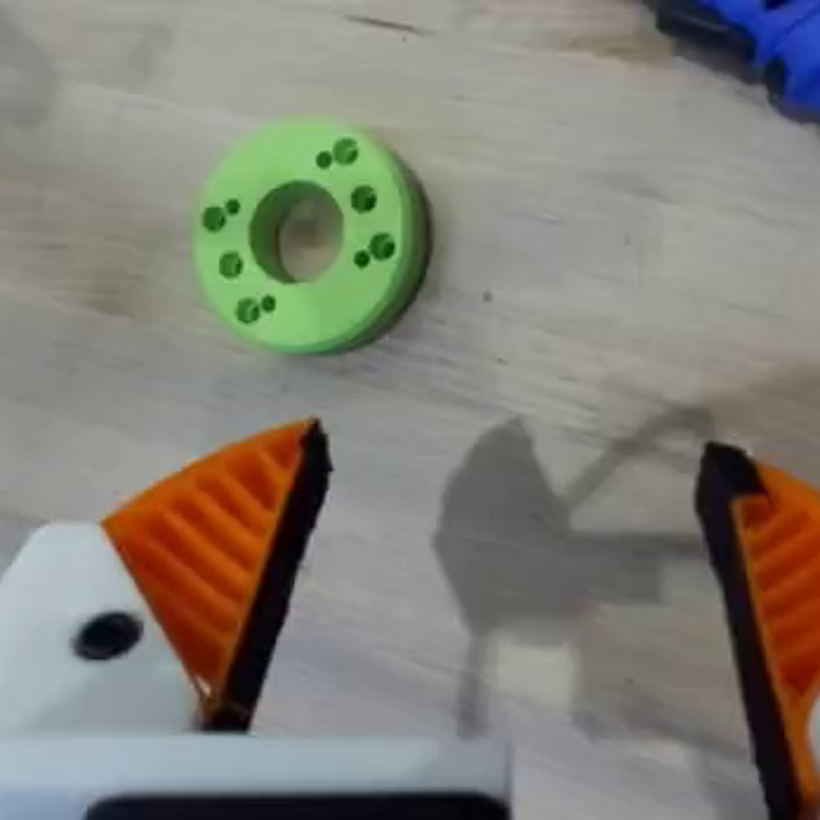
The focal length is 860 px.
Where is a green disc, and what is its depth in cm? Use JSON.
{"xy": [302, 161], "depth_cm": 31.6}
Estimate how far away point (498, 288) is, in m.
0.32
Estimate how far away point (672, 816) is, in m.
0.30
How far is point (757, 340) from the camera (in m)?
0.29
